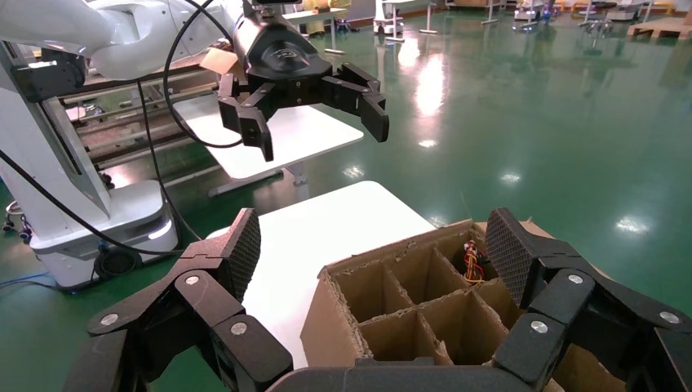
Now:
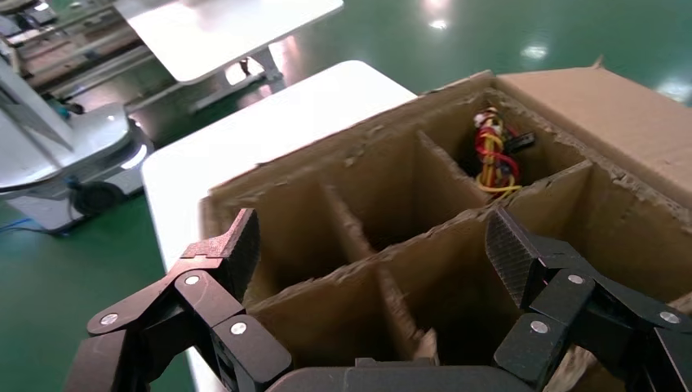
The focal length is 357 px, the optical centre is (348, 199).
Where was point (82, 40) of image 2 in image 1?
[137, 127]
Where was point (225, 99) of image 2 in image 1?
[242, 188]
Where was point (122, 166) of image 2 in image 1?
[149, 236]
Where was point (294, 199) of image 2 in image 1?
[366, 276]
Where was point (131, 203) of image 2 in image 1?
[146, 271]
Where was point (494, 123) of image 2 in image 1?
[473, 249]
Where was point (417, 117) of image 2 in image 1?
[433, 240]
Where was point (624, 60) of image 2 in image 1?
[577, 199]
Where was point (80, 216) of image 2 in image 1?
[97, 276]
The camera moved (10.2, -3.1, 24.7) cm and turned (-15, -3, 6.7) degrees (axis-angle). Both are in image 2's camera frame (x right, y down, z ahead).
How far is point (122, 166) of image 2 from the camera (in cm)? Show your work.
Same point in image 1: (149, 236)
Lens distortion: small
With the camera's turn undone = (149, 236) rotated by (15, 3, -6.7) degrees = (173, 164)
Parallax in x = 173 - 122 = 51 px
Pixels from centre = 173 - 348 = -175 px
Depth = (focal length × move right - pixels from centre × move ahead) / parallax = (357 × 10.2 - (-175) × 24.7) / 51 = (3641.4 - (-4322.5)) / 51 = 7963.9 / 51 = 156.2 cm
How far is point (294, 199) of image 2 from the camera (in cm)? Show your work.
Same point in image 1: (366, 276)
Lens distortion: small
With the camera's turn undone = (366, 276) rotated by (15, 3, -6.7) degrees = (388, 178)
Parallax in x = 388 - 294 = 94 px
Pixels from centre = 388 - 348 = 40 px
Depth = (focal length × move right - pixels from centre × move ahead) / parallax = (357 × 10.2 - 40 × 24.7) / 94 = (3641.4 - 988) / 94 = 2653.4 / 94 = 28.2 cm
